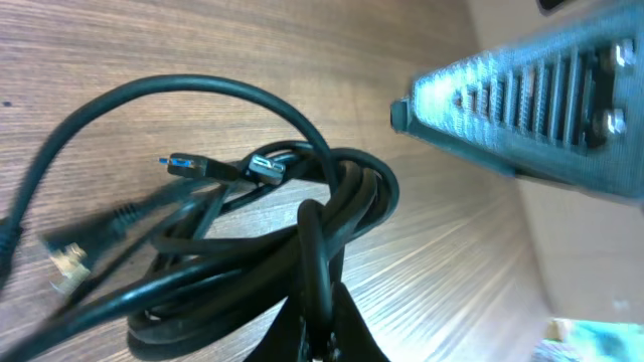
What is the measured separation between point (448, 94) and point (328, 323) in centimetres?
9.3

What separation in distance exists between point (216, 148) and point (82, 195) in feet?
0.31

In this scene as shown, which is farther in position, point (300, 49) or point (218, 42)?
point (300, 49)

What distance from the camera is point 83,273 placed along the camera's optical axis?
0.620ft

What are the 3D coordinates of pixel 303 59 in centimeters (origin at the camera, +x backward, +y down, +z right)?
(-34.2, -12.8, -2.0)

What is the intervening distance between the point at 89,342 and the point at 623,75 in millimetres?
277

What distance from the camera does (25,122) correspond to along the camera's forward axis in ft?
0.61

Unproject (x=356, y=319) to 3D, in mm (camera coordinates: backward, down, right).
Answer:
(-69, 29, 7)

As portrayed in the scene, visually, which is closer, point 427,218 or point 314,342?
point 314,342

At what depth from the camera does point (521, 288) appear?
23.72 inches

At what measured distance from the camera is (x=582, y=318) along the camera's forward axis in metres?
0.66

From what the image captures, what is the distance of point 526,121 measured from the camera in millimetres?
116

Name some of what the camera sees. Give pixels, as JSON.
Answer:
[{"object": "cables", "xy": [252, 250]}]

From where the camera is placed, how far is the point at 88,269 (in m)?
0.19

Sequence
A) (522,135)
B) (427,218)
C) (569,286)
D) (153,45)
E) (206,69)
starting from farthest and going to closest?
(569,286), (427,218), (206,69), (153,45), (522,135)

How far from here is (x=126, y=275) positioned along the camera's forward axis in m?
0.20

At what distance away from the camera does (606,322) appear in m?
0.63
